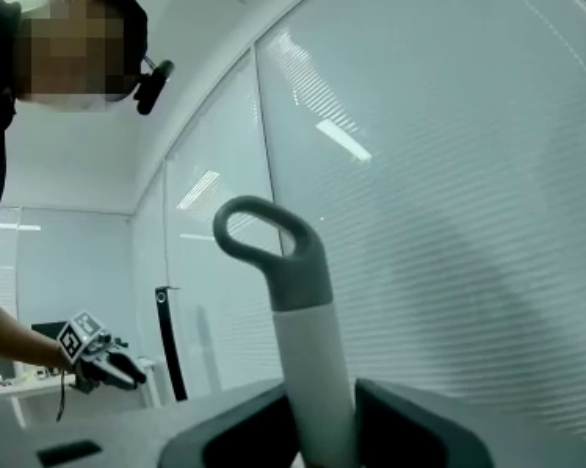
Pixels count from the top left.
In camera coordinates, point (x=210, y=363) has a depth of 118.0cm.
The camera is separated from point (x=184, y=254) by 143.4cm.
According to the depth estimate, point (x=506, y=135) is 37.8cm from the camera.
